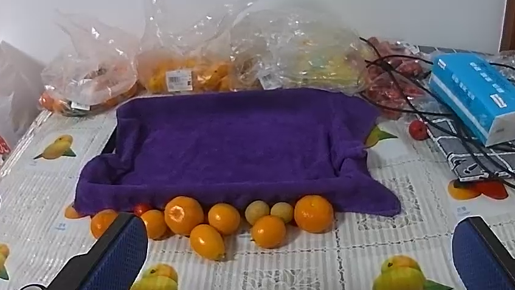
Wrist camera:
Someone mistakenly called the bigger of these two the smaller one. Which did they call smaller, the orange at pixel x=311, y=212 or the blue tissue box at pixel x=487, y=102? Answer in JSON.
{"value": "the blue tissue box"}

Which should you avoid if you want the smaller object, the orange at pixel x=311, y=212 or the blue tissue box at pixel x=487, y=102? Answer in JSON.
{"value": "the blue tissue box"}

